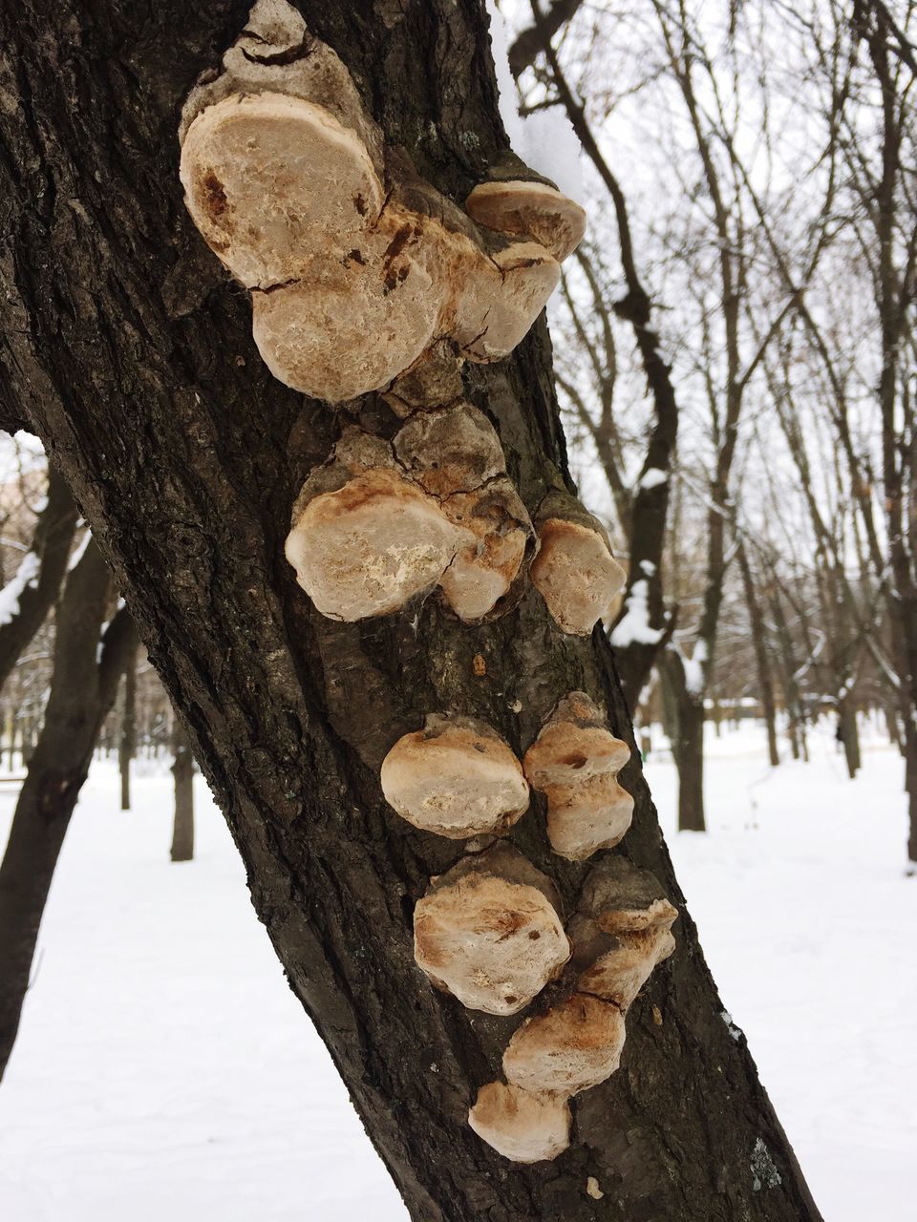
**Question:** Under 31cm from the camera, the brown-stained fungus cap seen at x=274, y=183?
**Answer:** No.

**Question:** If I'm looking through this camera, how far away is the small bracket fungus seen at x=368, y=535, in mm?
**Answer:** 477mm.

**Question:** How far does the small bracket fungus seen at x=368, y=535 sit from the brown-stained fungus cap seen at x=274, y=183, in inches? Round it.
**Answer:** 6in.

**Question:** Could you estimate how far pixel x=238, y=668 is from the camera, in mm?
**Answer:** 539mm.

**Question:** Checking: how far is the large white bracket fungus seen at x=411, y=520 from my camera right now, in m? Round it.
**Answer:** 0.48m.

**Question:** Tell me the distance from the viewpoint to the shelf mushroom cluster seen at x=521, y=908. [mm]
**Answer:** 529mm.

